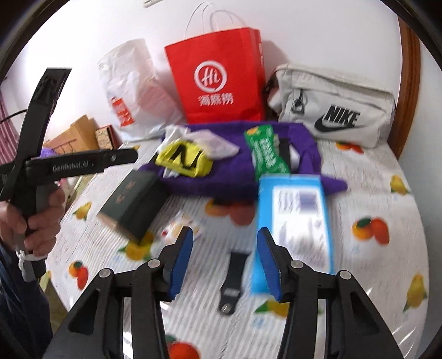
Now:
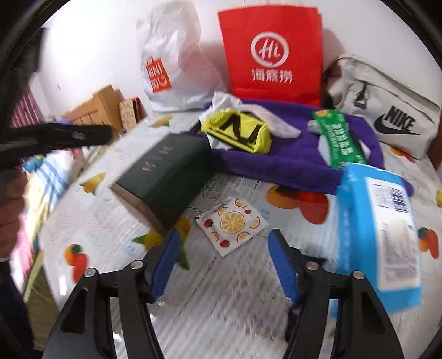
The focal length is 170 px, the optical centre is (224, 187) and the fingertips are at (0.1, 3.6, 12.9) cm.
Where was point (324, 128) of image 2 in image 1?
[252, 145]
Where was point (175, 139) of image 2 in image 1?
[136, 175]
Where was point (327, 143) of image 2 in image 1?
[255, 158]
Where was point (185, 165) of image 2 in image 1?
[145, 194]
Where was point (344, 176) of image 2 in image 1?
[259, 187]
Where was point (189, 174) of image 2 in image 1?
[149, 200]
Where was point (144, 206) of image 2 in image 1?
[121, 227]
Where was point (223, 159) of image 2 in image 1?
[172, 185]
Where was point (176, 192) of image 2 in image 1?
[141, 214]
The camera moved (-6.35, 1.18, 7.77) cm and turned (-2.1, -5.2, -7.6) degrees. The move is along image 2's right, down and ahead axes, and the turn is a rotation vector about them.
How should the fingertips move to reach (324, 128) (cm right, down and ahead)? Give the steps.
In image 1: (252, 145)
Lens distortion: too large to triangulate
Depth ≈ 21.9 cm
Right of the camera ≈ 15.4 cm
Down from the camera ≈ -9.2 cm
Offset = (right, down, depth) - fingertips = (15.4, -9.2, 21.9) - (0.1, 3.6, 12.9) = (15.3, -12.8, 9.0) cm
Between the fingers? no
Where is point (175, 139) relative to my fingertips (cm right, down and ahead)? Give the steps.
In image 1: (136, 175)
Lens distortion: large, but it has little effect on this depth
Corrected for the turn = (136, 175) rotated by (2.1, 5.2, 7.6) degrees = (157, 159)
Parallax in y = 159 - 139 = 20 px
Pixels from centre = 159 - 187 = -28 px
Depth = (focal length · move down - pixels from centre · move ahead) / parallax = (170 · 1.18 - (-28) · 7.77) / 20 = (200.6 - (-217.56)) / 20 = 418.16 / 20 = 20.9 cm
Right of the camera ≈ -6.4 cm
Down from the camera ≈ -6.3 cm
Offset = (right, down, depth) - fingertips = (-6.4, -6.3, 20.9) - (0.1, 3.6, 12.9) = (-6.5, -9.9, 8.0) cm
Between the fingers? no
